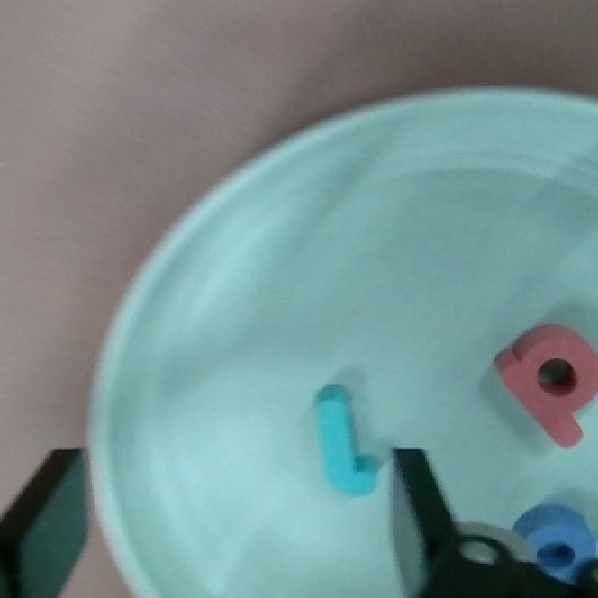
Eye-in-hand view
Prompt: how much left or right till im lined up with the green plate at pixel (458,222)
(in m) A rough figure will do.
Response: 0.06 m to the right, more or less.

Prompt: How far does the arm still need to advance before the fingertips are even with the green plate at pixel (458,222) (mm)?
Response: Still 22 mm.

